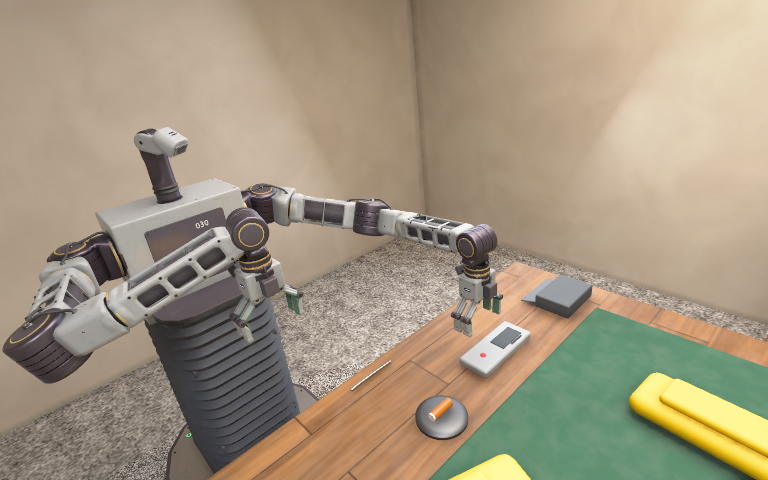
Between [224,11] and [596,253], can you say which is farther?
[596,253]

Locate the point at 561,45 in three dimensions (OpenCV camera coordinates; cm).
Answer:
(103.0, -112.9, 246.8)

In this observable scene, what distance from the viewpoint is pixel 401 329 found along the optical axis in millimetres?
2519

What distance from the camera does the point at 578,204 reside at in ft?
9.005

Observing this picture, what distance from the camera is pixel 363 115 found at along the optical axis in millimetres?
3099

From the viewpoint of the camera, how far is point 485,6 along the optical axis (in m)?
2.721

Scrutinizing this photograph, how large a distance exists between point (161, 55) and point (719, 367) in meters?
2.552

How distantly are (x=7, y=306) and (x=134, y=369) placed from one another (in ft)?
2.336

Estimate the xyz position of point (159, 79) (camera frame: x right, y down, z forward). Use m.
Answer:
(-1.144, -0.818, 2.167)

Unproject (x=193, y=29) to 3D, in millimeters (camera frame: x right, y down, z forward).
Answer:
(-992, -1096, 2215)

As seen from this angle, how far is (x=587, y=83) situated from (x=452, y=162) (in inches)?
46.21

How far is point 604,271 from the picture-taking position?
2.781 meters

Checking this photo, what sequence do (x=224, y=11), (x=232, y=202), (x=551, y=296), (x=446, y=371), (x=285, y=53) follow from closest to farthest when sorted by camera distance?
(x=446, y=371), (x=232, y=202), (x=551, y=296), (x=224, y=11), (x=285, y=53)

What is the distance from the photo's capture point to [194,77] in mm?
2275

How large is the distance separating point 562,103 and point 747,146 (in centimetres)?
93.8

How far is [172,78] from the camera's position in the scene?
2206 millimetres

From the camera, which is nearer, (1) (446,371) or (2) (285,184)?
(1) (446,371)

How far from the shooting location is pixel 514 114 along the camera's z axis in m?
2.846

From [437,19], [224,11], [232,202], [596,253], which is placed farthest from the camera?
[437,19]

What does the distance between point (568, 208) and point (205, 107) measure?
2311 mm

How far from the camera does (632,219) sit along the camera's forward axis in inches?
99.61

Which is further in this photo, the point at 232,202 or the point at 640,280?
the point at 640,280

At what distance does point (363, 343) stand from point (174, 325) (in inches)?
57.26
